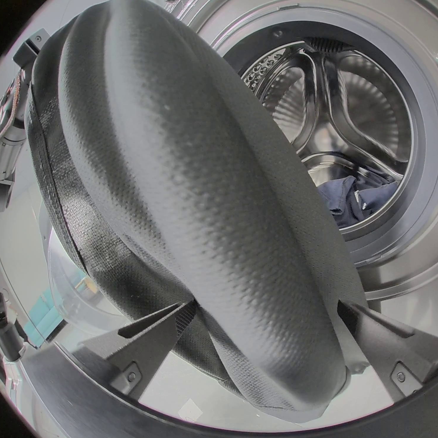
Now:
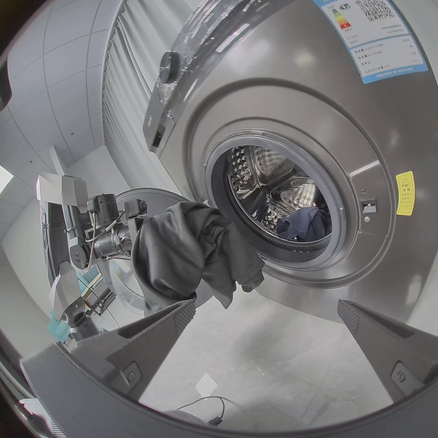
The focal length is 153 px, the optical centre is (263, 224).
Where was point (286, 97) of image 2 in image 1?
out of view
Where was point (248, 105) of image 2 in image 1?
out of view
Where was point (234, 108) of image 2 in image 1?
out of view
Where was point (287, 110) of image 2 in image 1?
out of view
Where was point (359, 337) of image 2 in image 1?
on the gripper
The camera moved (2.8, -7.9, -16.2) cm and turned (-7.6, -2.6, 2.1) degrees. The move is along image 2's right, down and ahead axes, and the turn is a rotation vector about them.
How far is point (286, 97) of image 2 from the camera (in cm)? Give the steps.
Same point in image 1: out of view, so can't triangulate
Depth ≈ 14.3 cm
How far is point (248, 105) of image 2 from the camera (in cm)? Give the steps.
Same point in image 1: out of view, so can't triangulate
Depth ≈ 17.4 cm
